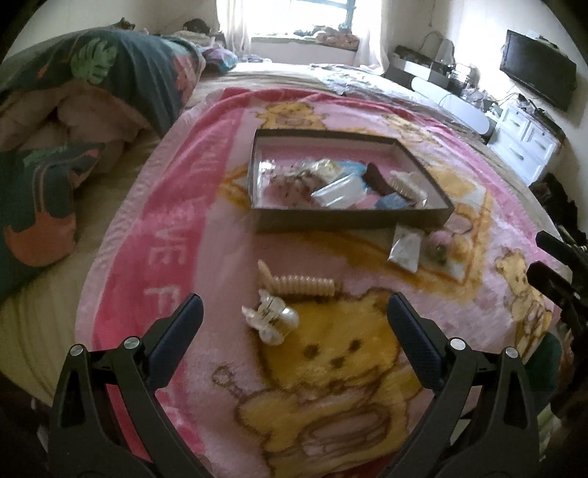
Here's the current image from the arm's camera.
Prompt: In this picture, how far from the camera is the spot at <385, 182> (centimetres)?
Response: About 34.4 cm.

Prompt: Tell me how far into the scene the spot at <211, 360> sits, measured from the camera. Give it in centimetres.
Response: About 16.6 cm.

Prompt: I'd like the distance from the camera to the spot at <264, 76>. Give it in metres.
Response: About 0.931 m.

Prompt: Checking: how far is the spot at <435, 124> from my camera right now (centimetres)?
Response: About 70.3 cm.

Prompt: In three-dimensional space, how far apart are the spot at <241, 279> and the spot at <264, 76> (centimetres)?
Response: About 110.1 cm.

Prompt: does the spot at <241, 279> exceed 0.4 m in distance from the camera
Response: No.

